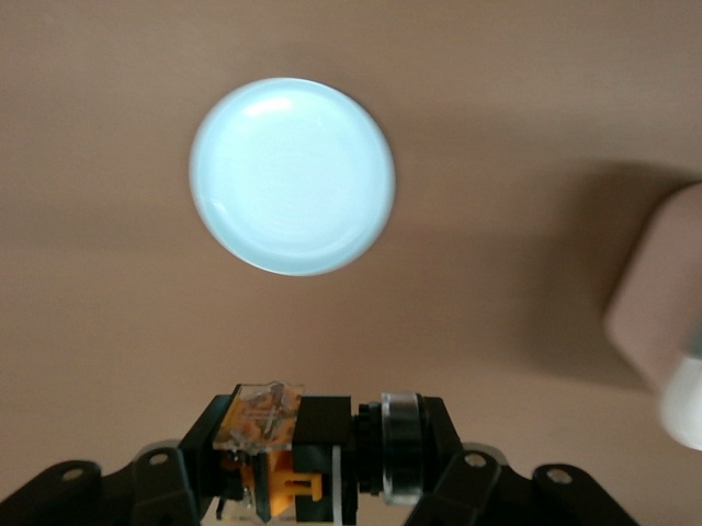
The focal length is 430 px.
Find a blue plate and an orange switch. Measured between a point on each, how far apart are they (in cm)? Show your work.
Blue plate: pixel (293, 174), depth ≈ 41.1 cm
Orange switch: pixel (283, 483), depth ≈ 12.0 cm
Gap across the image ≈ 15.6 cm
Depth gap = 41.1 - 12.0 = 29.1 cm
Total distance = √(gap across the image² + depth gap²) = √(15.6² + 29.1²) = 33.0 cm
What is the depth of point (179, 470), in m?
0.107
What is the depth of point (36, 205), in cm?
42.0
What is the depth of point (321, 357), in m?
0.491
